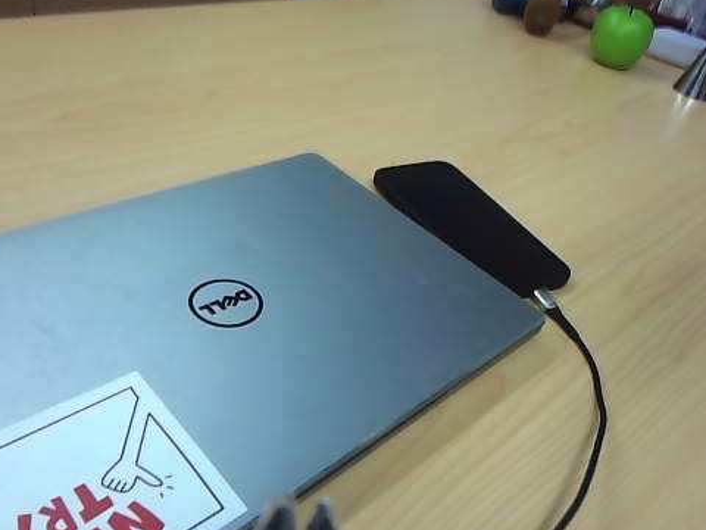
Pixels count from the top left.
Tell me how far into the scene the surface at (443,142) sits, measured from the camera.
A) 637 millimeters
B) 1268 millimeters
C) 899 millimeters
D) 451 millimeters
A) 637 millimeters

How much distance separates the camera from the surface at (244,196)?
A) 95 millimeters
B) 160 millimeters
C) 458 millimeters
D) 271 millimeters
C) 458 millimeters

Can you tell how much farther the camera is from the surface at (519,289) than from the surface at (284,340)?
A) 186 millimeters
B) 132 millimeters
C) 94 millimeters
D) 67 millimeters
C) 94 millimeters

